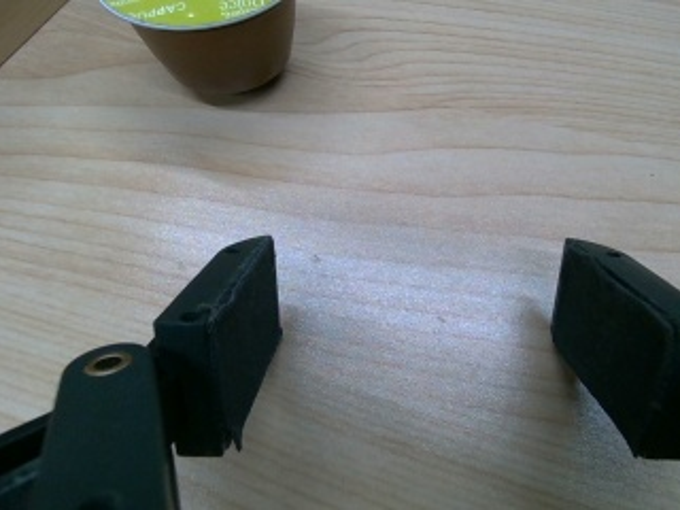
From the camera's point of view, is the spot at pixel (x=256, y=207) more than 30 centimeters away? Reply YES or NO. NO
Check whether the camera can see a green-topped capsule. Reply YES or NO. YES
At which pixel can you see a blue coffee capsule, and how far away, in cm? no blue coffee capsule visible
